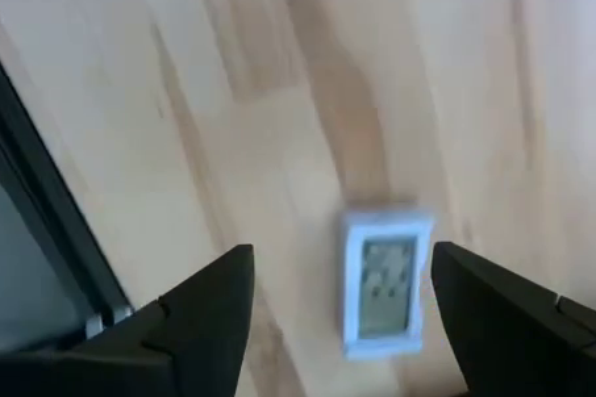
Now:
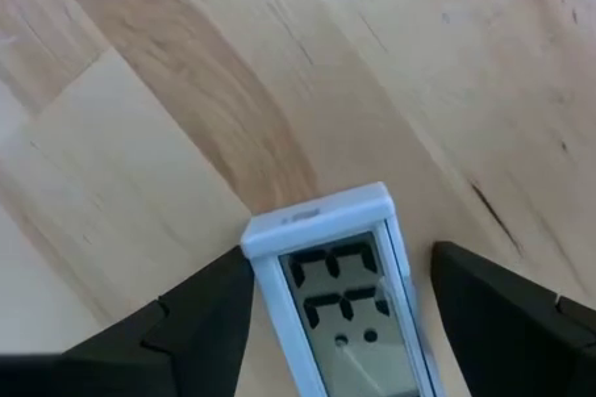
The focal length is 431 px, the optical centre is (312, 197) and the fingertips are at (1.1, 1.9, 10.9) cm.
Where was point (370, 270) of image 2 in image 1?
[404, 258]
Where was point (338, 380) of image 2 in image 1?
[365, 315]
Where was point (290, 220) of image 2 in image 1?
[376, 222]
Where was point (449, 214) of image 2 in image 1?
[443, 222]
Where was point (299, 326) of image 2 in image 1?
[357, 280]
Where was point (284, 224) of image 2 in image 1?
[373, 224]
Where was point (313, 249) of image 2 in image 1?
[381, 240]
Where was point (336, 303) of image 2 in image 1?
[379, 271]
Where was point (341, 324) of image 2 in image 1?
[378, 284]
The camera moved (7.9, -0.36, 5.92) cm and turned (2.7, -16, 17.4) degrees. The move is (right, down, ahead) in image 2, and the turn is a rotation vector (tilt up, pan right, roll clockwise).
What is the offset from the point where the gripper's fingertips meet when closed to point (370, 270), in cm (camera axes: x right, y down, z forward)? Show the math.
Match in image 1: (404, 258)
Lens distortion: small
Without the rotation = (404, 258) rotated by (-2.7, 16, -17.4) degrees = (561, 233)
Parallax in x = 561 − 370 = 191 px
Pixels from centre = 561 − 312 = 249 px
Depth = (focal length × move right − pixels from centre × move ahead) / parallax = (431 × 7.9 − 249 × 5.92) / 191 = (3404.9 − 1474.08) / 191 = 1930.82 / 191 = 10.1 cm
Right of the camera = (x − centre x) × depth / focal length = (370 − 312) × 10.1 / 431 = 1.4 cm
Down from the camera = (y − centre y) × depth / focal length = (270 − 197) × 10.1 / 431 = 1.7 cm
From the fingertips = (right, down, depth) − fingertips = (1.4, 1.7, 10.1) − (1.1, 1.9, 10.9) = (0.3, -0.2, -0.8) cm
Between the fingers? yes
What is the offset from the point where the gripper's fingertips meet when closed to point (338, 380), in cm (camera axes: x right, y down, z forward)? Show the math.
Match in image 1: (365, 315)
Lens distortion: small
Without the rotation = (365, 315) rotated by (-2.7, 16, -17.4) degrees = (536, 306)
Parallax in x = 536 − 338 = 198 px
Pixels from centre = 536 − 312 = 224 px
Depth = (focal length × move right − pixels from centre × move ahead) / parallax = (431 × 7.9 − 224 × 5.92) / 198 = (3404.9 − 1326.08) / 198 = 2078.82 / 198 = 10.5 cm
Right of the camera = (x − centre x) × depth / focal length = (338 − 312) × 10.5 / 431 = 0.6 cm
Down from the camera = (y − centre y) × depth / focal length = (380 − 197) × 10.5 / 431 = 4.5 cm
From the fingertips = (right, down, depth) − fingertips = (0.6, 4.5, 10.5) − (1.1, 1.9, 10.9) = (-0.5, 2.6, -0.4) cm
Between the fingers? no
